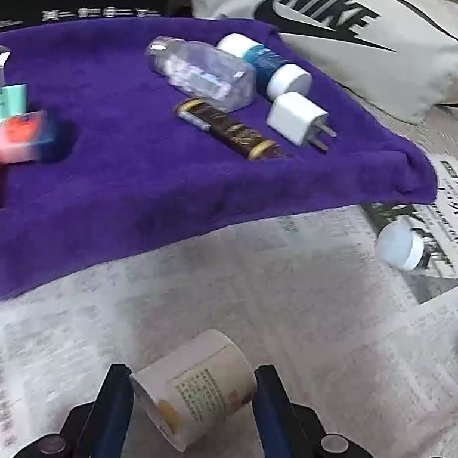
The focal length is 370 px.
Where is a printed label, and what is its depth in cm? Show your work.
Pixel: (197, 392)
Endpoints: (185, 405), (219, 387)
Size in pixels = √((219 − 185)² + (405 − 387)²) = 38 px
Actual size ≈ 1.1 cm
Depth = focal length × actual size / size in pixels = 370 × 1.1 / 38 = 10.7 cm
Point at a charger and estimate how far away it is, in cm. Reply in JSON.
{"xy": [296, 117], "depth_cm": 21.5}
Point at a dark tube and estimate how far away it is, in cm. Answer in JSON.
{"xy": [233, 129], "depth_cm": 20.9}
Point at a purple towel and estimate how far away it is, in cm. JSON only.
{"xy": [101, 189], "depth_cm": 13.3}
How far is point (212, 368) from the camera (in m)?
0.106
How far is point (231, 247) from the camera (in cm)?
17.8
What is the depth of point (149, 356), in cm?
14.1
